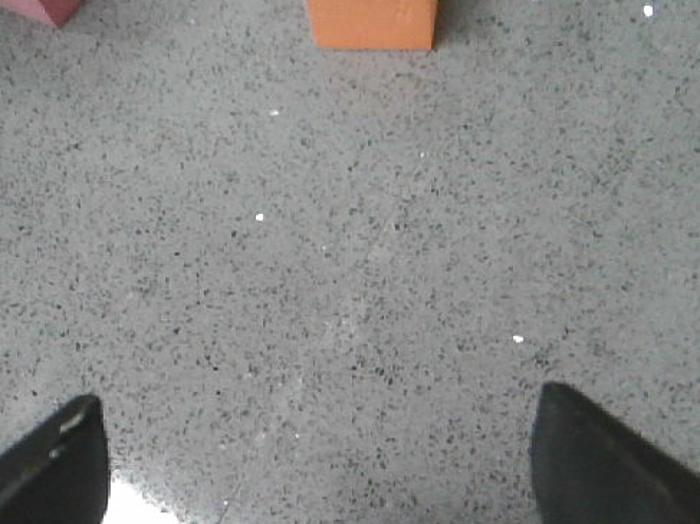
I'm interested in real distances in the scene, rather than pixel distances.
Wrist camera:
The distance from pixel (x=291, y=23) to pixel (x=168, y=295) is 16.3 cm.
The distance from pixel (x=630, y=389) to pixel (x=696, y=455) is 3.1 cm.
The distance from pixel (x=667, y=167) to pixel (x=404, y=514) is 18.5 cm.
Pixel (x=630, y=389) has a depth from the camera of 27.9 cm.
